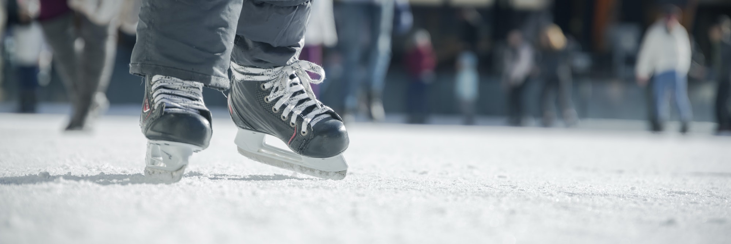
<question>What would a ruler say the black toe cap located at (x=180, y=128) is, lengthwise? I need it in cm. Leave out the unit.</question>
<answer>10</answer>
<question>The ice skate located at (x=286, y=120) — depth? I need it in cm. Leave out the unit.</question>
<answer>142</answer>
